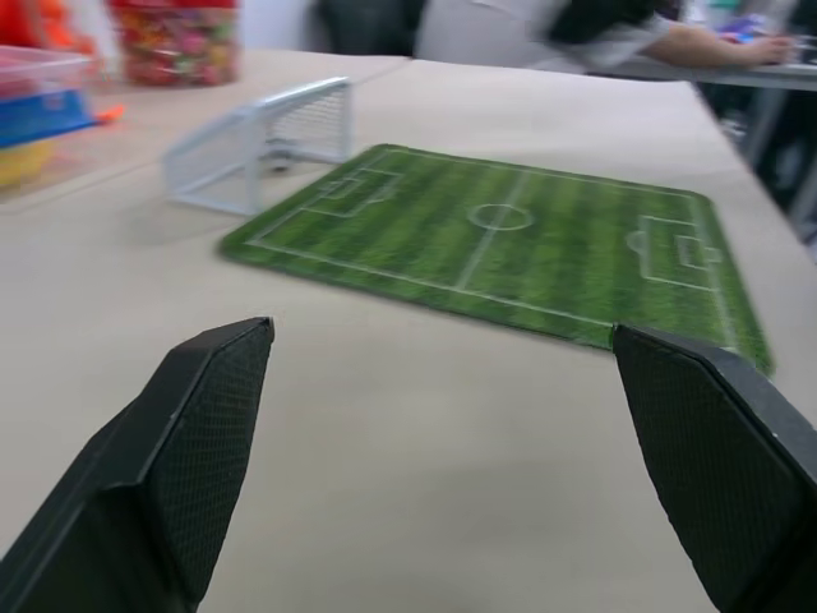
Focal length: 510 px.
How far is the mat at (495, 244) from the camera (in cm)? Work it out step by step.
True size ≈ 23.4 cm
Edges: (271, 208), (745, 286)
Size in pixels = √((745 − 271)² + (286 − 208)²) = 480 px
Distance from the camera = focal length × true size ÷ size in pixels = 510 × 23.4 ÷ 480 = 24.9 cm
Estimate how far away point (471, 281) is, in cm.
21.6
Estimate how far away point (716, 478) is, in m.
0.068
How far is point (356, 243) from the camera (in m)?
0.242
